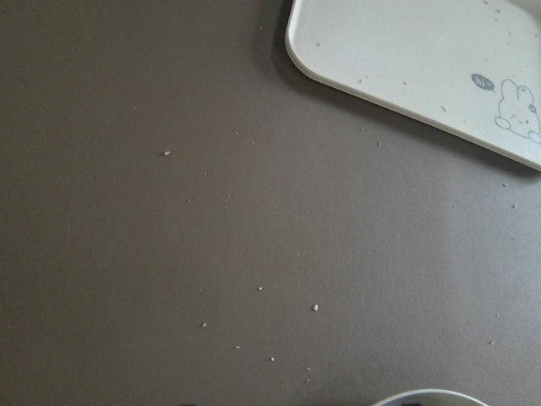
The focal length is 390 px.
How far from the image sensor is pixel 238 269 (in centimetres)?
25.2

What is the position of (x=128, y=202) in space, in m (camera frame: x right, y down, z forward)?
(-0.088, -0.002, 0.242)

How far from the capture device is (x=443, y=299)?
29.5cm

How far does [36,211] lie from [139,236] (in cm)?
5.8

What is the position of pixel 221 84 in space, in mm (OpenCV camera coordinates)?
(-36, -88, 287)

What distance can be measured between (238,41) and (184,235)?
0.517ft

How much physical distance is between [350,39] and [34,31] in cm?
23.9

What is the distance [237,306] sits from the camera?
0.805 ft

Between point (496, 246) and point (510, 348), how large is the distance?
8.1 cm

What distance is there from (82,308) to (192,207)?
0.09 metres

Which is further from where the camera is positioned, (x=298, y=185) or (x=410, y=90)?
(x=410, y=90)

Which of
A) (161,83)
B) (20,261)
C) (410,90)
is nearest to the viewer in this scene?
(20,261)

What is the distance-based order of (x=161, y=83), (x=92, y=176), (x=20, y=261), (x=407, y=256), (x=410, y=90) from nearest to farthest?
(x=20, y=261) < (x=92, y=176) < (x=161, y=83) < (x=407, y=256) < (x=410, y=90)

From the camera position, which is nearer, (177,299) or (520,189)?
(177,299)

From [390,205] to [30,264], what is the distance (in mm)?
243

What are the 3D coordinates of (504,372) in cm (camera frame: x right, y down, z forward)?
(17.6, 12.6, 29.4)

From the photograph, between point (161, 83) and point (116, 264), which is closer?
point (116, 264)

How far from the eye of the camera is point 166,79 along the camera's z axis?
0.899 ft

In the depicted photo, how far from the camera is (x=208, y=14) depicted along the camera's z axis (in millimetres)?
301

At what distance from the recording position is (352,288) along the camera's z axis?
10.79 inches

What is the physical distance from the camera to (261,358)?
241 millimetres

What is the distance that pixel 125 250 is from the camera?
234mm

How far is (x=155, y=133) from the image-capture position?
0.26m
